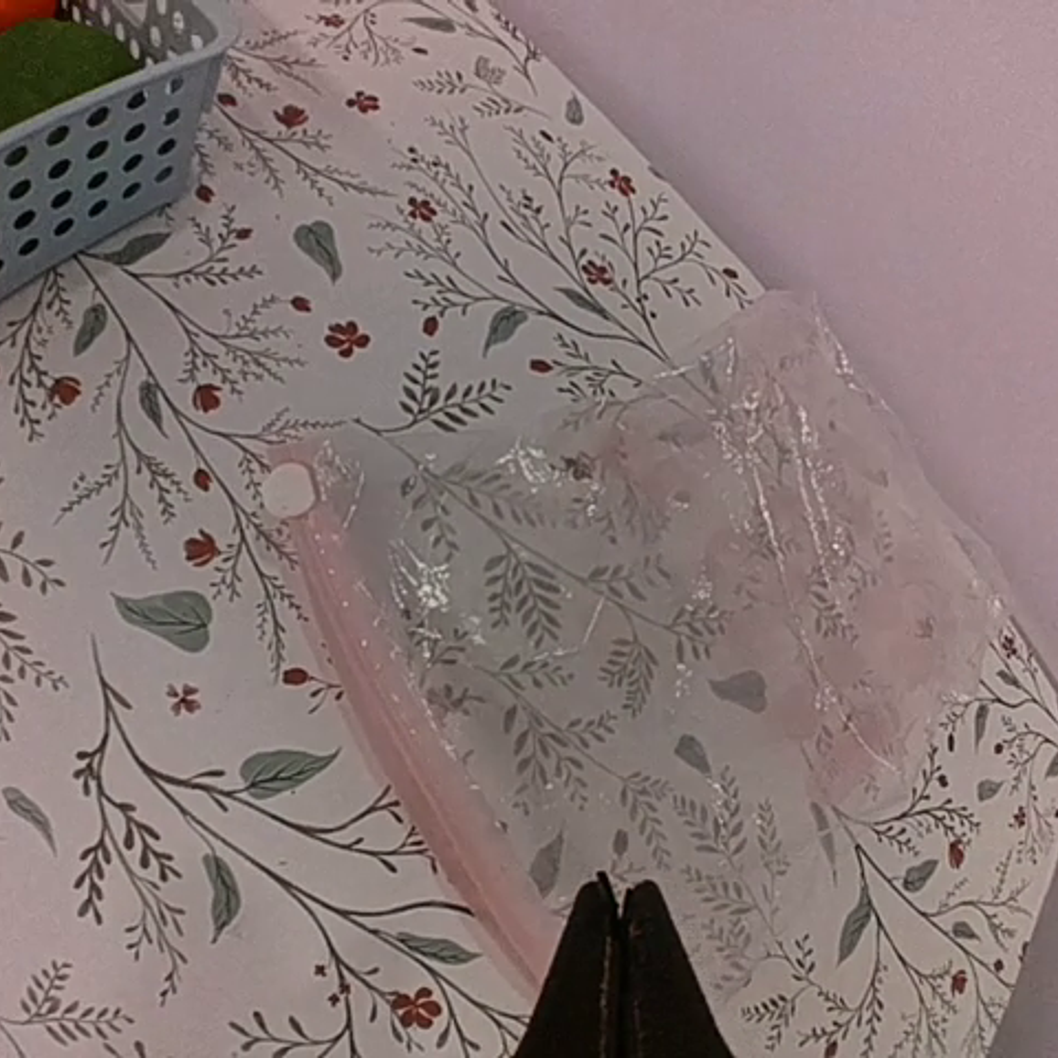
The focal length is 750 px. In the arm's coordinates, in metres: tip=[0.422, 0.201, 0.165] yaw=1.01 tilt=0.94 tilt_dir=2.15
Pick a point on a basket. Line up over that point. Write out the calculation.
Basket: at (45, 188)
Spot straight below the gripper: (378, 850)
Error right in the picture ≈ -0.146 m
Error up in the picture ≈ 0.182 m
Picture right, in the arm's axes = (cos(yaw), sin(yaw)) = (cos(1.01), sin(1.01)) = (0.532, 0.847)
Picture up, in the arm's axes = (-sin(yaw), cos(yaw)) = (-0.847, 0.532)
Move = error right × picture right + error up × picture up = -0.146 × (0.532, 0.847) + 0.182 × (-0.847, 0.532) = (-0.232, -0.027) m
Target = tip + move = (0.422, 0.201) + (-0.232, -0.027) = (0.190, 0.174) m
Distance to move = √((-0.232)² + (-0.027)²) = 0.234 m
Lined up before the move (within 0.02 m)? 0.234 ≥ 0.02, so no
